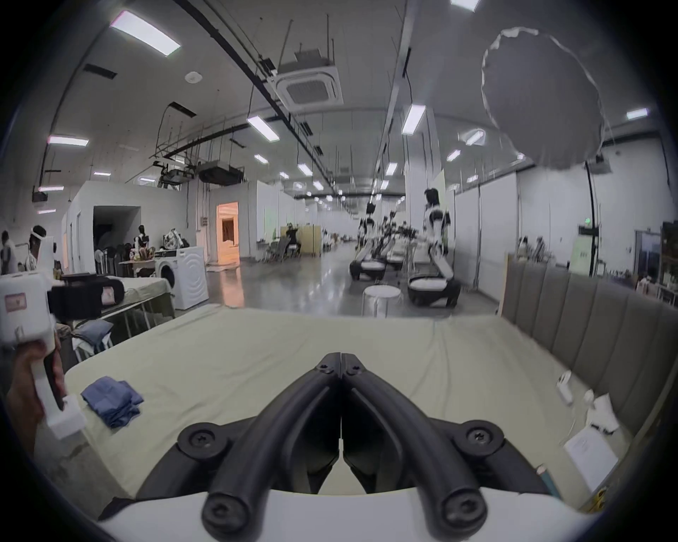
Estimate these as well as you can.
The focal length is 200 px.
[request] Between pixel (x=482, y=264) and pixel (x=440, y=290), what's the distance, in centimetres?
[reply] Roughly 126.5 cm.
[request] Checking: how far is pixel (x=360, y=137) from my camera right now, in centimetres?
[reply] Roughly 704.3 cm.
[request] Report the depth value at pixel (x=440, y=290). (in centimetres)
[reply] Roughly 235.7 cm.
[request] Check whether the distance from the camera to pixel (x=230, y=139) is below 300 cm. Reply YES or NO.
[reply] NO.
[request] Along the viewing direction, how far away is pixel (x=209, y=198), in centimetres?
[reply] Roughly 693.1 cm.
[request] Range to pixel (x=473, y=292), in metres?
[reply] Roughly 2.975 m.
